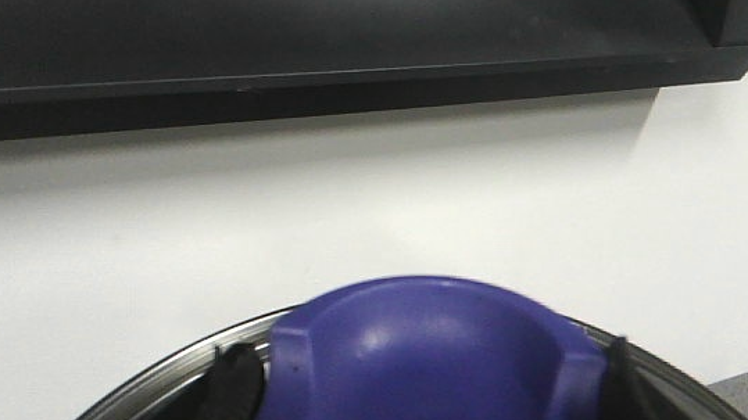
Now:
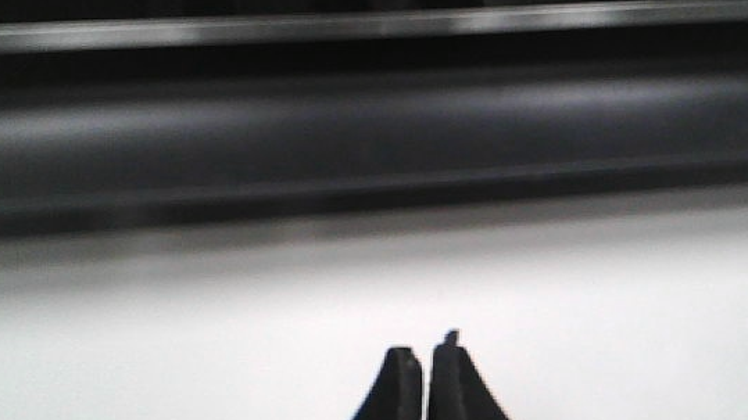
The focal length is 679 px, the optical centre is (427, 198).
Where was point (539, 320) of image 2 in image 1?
[265, 258]
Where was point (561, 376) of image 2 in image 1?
hidden
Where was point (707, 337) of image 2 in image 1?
[469, 260]
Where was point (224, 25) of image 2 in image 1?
out of view
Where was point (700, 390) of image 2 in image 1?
hidden
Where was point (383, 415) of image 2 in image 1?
on the gripper
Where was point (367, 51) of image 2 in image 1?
out of view
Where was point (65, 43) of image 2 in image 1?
out of view
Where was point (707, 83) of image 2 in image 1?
out of view
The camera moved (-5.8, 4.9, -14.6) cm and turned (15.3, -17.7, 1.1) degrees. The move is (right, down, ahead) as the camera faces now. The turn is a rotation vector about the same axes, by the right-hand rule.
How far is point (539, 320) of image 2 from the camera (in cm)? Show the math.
Match in image 1: (265, 258)
Lens distortion: small
Corrected for the turn = (265, 258) rotated by (-15.3, 17.7, -1.1) degrees = (479, 448)
Disparity in y = 448 − 320 = 128 px
Pixels from centre = 448 − 198 = 250 px
Depth = (focal length × move down − pixels from centre × move ahead) ÷ disparity = (679 × 4.9 − 250 × (-14.6)) ÷ 128 = (3327.1 − (-3650)) ÷ 128 = 6977.1 ÷ 128 = 54.5 cm
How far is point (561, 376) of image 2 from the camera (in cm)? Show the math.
Match in image 1: hidden, so can't triangulate
Estimated depth ≈ 54.9 cm
